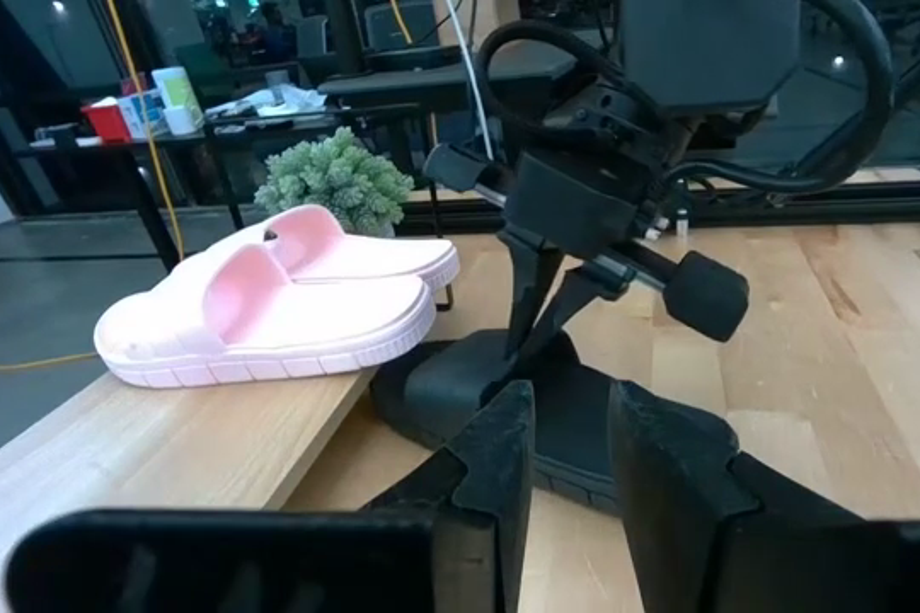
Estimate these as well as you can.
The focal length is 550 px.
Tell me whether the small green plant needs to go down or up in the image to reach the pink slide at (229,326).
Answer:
down
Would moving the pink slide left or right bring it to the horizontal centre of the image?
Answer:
right
